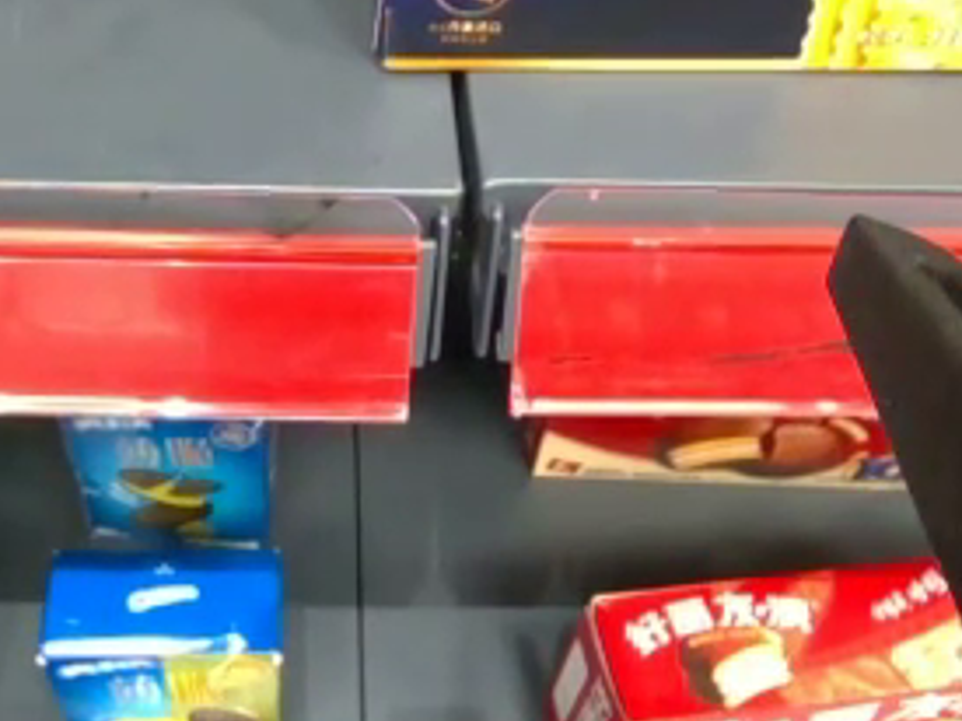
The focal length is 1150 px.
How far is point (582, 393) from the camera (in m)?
0.23
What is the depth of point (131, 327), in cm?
22.6
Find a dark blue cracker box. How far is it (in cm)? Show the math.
Pixel: (159, 638)
Opposite edges: (40, 654), (281, 654)
Size in the image = 281 − 40 = 241 px
Real size ≈ 9.3 cm
Depth = focal length × real size ÷ size in the image = 1150 × 9.3 ÷ 241 = 44.4 cm
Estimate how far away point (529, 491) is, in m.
0.63
